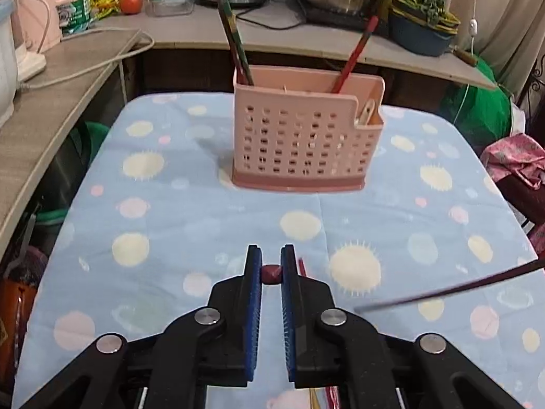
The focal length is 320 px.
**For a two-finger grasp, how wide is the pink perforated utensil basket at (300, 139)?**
It's about 18.1 cm across.

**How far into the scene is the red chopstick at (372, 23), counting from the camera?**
Roughly 35.2 cm from the viewpoint.

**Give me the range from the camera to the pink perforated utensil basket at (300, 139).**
It's roughly 37.6 cm from the lens.

